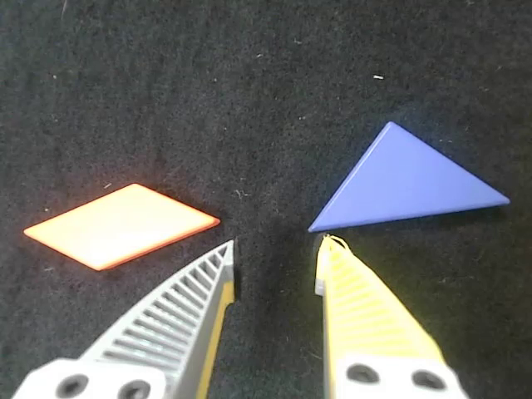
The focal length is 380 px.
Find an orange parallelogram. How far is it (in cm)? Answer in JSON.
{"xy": [120, 225], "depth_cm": 15.1}
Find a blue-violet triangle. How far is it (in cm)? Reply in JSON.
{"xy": [407, 184], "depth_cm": 12.9}
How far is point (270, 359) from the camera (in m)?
0.143
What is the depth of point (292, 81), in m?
0.149
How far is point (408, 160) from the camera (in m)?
0.130
